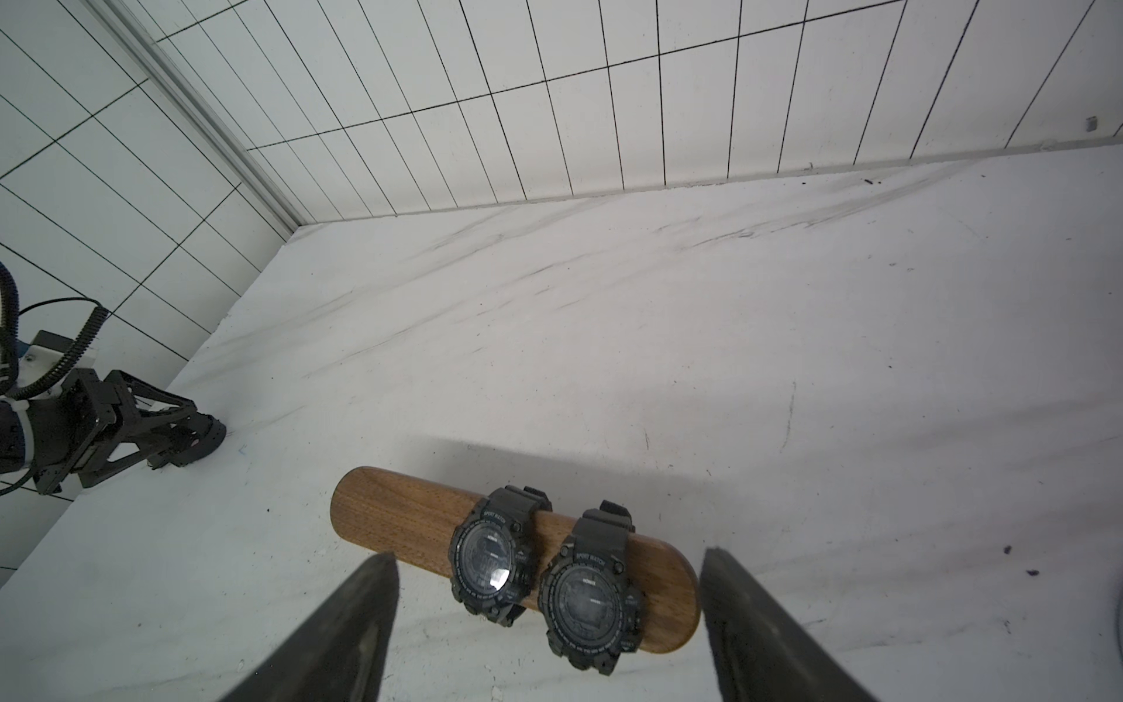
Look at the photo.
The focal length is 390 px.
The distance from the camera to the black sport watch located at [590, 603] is 20 centimetres.
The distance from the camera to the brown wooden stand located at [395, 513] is 27 centimetres.
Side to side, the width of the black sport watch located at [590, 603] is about 5 centimetres.
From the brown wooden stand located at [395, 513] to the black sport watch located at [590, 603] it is 15 centimetres.
